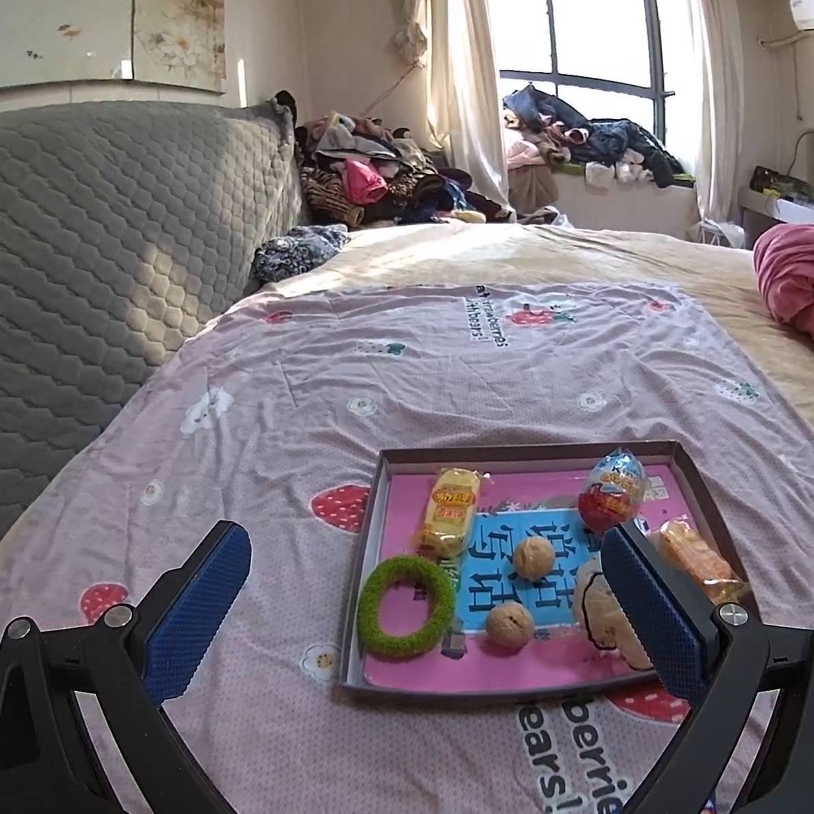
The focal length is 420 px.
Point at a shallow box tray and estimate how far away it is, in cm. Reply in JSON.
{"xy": [368, 549], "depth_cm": 32.3}
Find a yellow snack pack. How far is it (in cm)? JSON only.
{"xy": [450, 512], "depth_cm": 33.7}
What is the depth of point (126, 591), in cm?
27.8
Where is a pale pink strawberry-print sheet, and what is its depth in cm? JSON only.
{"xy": [436, 372], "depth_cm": 54.6}
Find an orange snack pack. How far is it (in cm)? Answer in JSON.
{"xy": [695, 560], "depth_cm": 25.8}
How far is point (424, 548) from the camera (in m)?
0.324
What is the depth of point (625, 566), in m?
0.097
